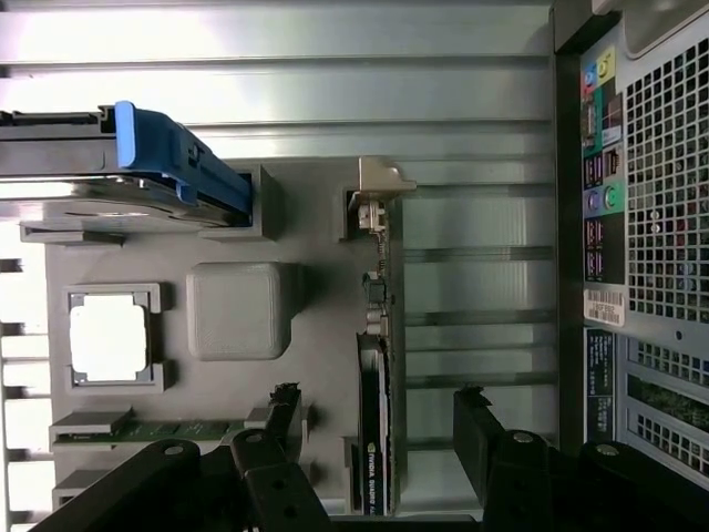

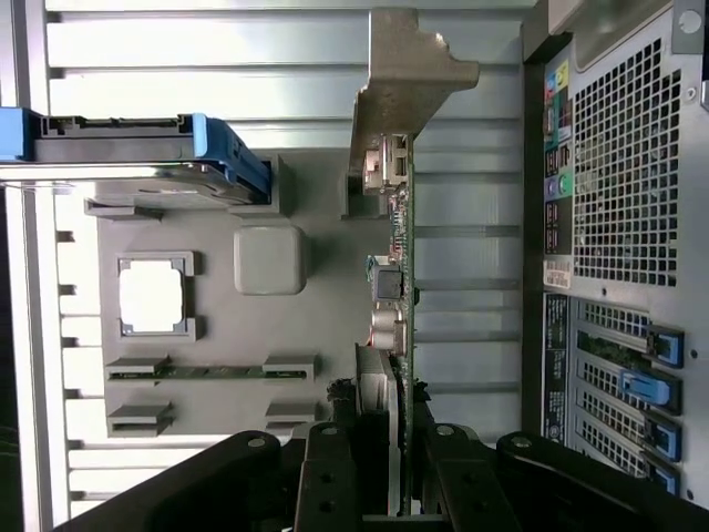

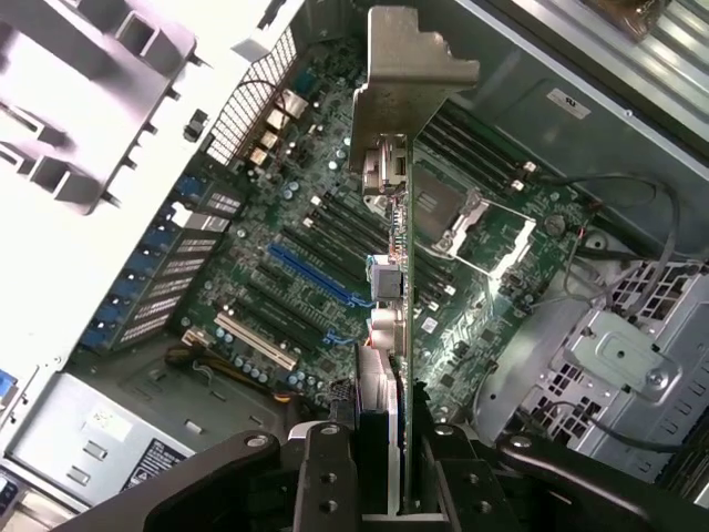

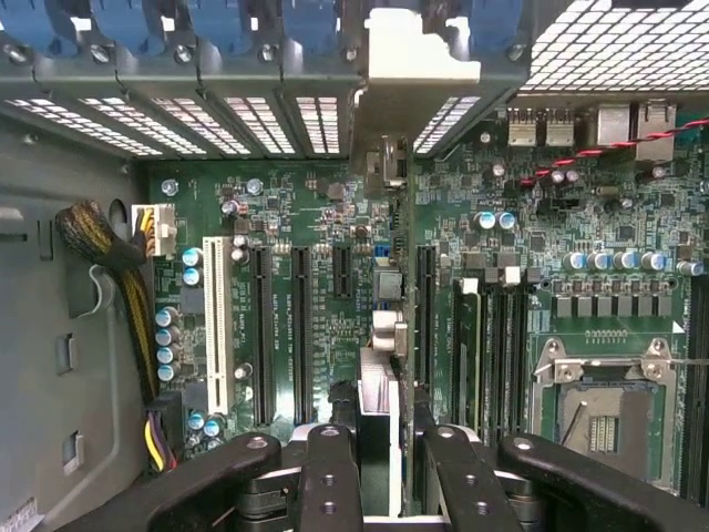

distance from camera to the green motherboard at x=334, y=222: 21.6cm
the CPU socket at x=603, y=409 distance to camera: 22.4cm
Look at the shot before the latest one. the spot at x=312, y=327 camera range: 41.1cm
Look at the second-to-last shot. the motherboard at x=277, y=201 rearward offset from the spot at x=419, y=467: 29.8cm
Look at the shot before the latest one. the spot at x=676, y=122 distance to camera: 26.9cm
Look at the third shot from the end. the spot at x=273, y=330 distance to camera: 32.2cm
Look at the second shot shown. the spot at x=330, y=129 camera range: 32.1cm
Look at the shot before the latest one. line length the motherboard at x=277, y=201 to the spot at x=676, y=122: 30.8cm
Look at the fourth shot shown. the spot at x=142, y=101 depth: 12.2cm
